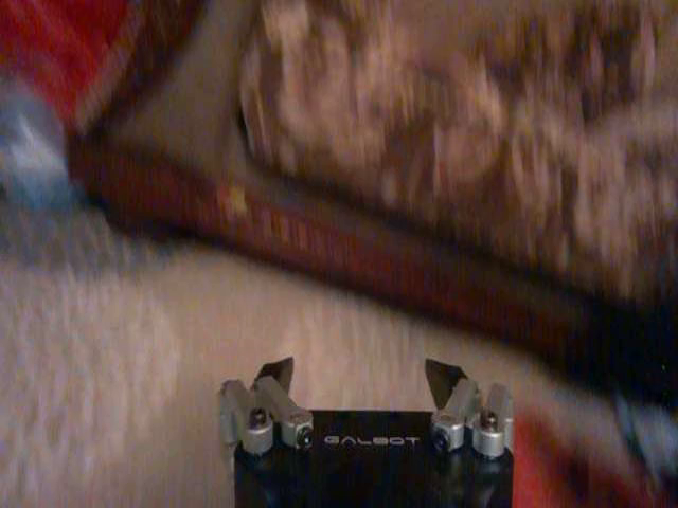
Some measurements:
Taking depth into account, what's the distance between the surface at 369,72 and the surface at 410,346? 53.2 centimeters
Checking: how far is the surface at 533,253 from the surface at 359,373? 41.1 centimeters
How far into the scene is the surface at 28,219, counting from the camera? 68.5 centimeters
Judging from the image, how far is the surface at 206,414 from the surface at 11,115? 56.6 centimeters
What's the distance from my viewpoint to the surface at 533,253? 70.5 centimeters
Which one is more in the foreground, the surface at 206,414 or the surface at 410,346? the surface at 206,414
